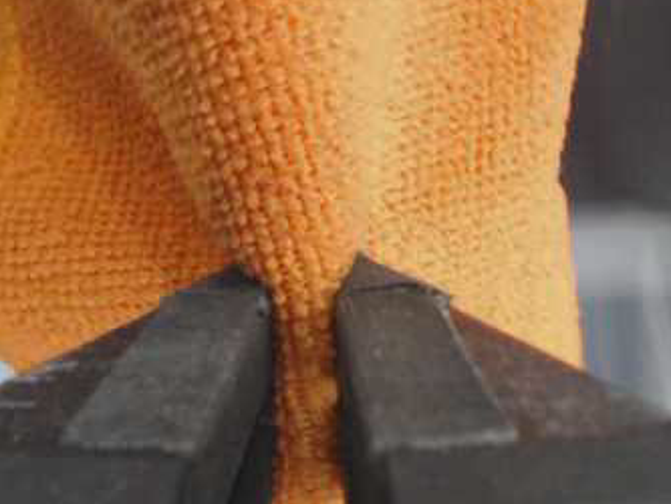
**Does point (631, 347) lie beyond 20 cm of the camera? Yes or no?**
yes

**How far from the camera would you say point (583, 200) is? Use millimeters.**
about 393 mm

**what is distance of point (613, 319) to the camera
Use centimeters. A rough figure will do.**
about 40 cm

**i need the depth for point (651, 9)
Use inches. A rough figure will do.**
about 15 in

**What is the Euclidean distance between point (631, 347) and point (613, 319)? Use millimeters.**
about 11 mm

